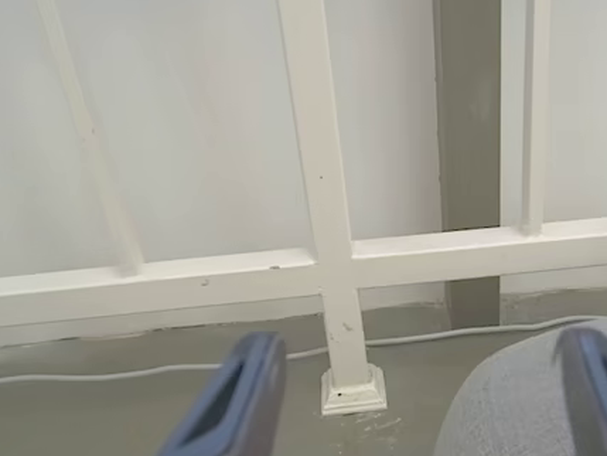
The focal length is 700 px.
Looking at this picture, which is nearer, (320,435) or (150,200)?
(320,435)

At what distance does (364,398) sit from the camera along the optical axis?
0.76 meters

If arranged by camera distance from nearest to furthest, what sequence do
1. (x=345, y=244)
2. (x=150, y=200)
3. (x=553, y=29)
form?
1. (x=345, y=244)
2. (x=553, y=29)
3. (x=150, y=200)

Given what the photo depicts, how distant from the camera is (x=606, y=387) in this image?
0.09 m

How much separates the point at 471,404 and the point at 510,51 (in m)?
0.54

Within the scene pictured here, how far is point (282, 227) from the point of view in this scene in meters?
0.97

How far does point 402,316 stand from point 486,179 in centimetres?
22.5

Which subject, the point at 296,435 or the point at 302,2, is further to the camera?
the point at 296,435

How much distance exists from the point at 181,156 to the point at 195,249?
0.13m

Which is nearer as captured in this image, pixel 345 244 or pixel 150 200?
pixel 345 244

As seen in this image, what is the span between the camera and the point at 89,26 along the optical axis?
863 millimetres

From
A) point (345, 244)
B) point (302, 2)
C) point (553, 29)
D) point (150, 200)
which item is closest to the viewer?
point (302, 2)

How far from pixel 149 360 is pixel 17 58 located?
0.40 meters

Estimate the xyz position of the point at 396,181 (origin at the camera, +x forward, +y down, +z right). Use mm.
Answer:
(955, -63, 131)

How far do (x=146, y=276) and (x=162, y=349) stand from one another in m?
0.26

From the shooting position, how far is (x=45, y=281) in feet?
2.43

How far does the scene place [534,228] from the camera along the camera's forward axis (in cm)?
68.4

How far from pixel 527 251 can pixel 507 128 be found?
0.22 metres

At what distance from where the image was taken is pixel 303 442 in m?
0.73

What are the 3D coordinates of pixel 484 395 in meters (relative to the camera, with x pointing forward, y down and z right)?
(0.398, 0.100, 0.109)

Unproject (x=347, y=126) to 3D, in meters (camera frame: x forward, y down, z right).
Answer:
(0.920, -0.131, 0.060)

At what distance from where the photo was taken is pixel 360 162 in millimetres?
943

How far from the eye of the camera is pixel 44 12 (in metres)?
0.62
